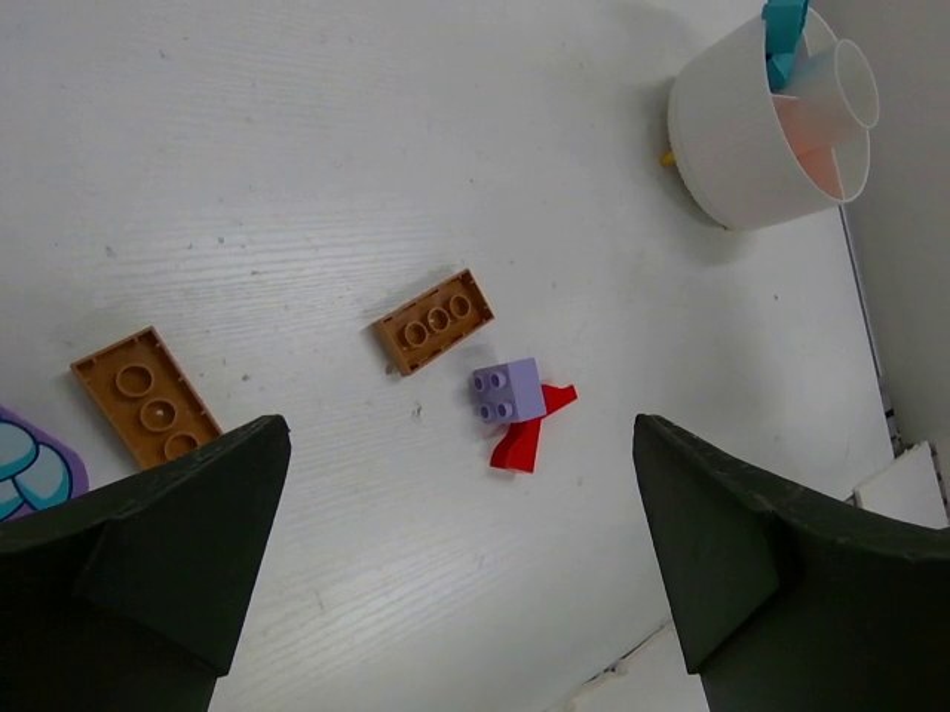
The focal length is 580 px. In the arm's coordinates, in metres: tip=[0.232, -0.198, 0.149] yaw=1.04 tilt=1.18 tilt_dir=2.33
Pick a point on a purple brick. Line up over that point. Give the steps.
Purple brick: pixel (506, 389)
Where the gripper would land: (295, 452)
Offset right in the picture: about 0.100 m
Offset up in the picture: about 0.035 m
Picture right, in the arm's axes = (cos(yaw), sin(yaw)) = (cos(1.04), sin(1.04)) = (0.506, 0.862)
Picture up, in the arm's axes = (-sin(yaw), cos(yaw)) = (-0.862, 0.506)
Move = offset right * picture right + offset up * picture up = 0.100 * (0.506, 0.862) + 0.035 * (-0.862, 0.506) = (0.020, 0.104) m
New position = tip + move = (0.232, -0.198) + (0.020, 0.104) = (0.252, -0.094) m
Length of the move = sqrt(0.020^2 + 0.104^2) = 0.106 m
Lined up to begin with (within 0.02 m)? 0.106 >= 0.02, so no
